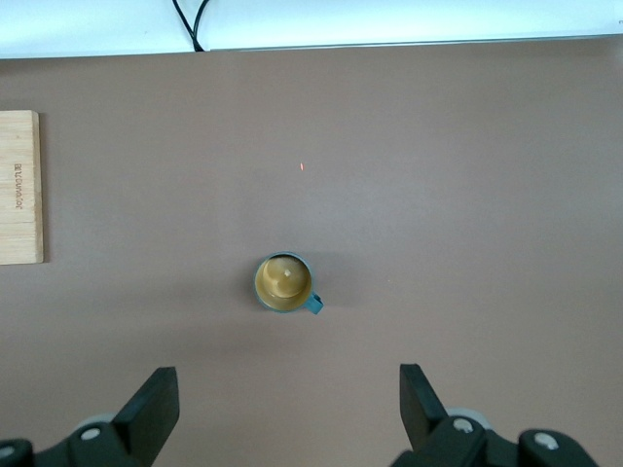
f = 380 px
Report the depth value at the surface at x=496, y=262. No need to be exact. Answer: 61 cm.
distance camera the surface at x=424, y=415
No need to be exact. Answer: 11 cm.
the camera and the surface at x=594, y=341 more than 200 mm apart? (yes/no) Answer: Yes.
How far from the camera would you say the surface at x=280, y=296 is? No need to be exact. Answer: 60 cm.
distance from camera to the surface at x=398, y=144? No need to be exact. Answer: 61 cm.
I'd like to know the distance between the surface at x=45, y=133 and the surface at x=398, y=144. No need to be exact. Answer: 57 cm.
